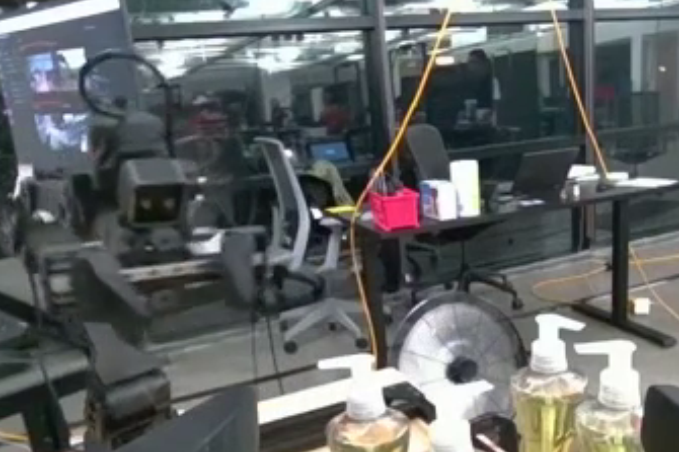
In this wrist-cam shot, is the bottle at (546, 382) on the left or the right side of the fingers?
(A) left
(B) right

B

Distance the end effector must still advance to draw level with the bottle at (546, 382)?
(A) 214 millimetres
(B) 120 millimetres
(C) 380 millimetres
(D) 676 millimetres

C

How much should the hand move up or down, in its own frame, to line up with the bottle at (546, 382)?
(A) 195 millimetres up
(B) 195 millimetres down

B

